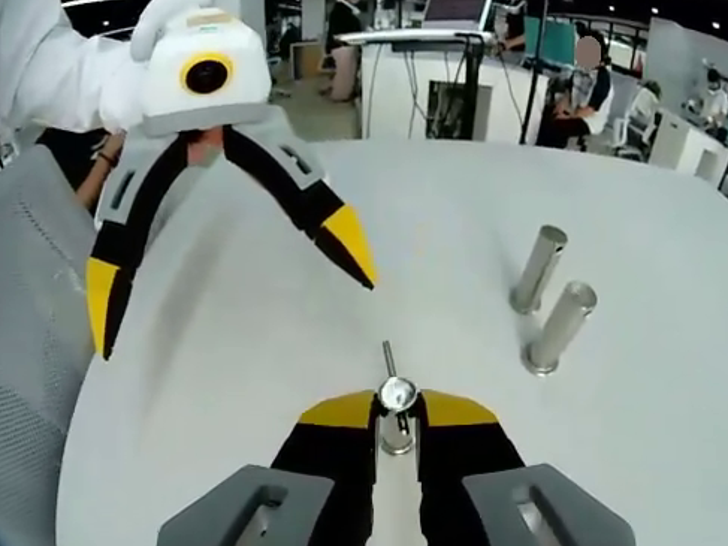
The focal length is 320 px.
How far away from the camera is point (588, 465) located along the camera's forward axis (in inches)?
4.74

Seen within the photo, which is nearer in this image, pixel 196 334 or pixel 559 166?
pixel 196 334

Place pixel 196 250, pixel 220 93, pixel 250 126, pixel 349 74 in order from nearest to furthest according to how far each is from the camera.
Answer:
pixel 220 93
pixel 250 126
pixel 196 250
pixel 349 74

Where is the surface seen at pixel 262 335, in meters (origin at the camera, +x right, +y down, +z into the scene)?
(-0.068, 0.042, 0.201)

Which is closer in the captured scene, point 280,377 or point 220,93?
point 220,93

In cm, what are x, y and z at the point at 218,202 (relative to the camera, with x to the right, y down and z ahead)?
(-16.7, -7.7, 33.0)

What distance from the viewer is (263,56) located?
13.3cm

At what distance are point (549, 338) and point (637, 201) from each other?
376 mm

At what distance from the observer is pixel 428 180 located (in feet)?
1.158

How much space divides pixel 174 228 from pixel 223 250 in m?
0.089

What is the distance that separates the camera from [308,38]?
3894 millimetres

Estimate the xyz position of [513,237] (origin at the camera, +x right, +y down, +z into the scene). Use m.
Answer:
(0.139, -0.032, 0.271)

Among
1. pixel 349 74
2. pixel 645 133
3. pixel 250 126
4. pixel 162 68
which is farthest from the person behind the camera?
pixel 349 74

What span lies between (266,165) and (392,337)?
0.434ft

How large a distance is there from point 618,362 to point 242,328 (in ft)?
0.872

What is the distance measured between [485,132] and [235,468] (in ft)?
7.018

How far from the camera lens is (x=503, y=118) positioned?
5.609ft

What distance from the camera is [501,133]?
1775 mm

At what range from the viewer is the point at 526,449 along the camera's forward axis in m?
0.136

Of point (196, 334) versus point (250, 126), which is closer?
point (250, 126)

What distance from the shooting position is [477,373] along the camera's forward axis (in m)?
0.176

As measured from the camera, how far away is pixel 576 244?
0.262 m

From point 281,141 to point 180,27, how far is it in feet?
0.317
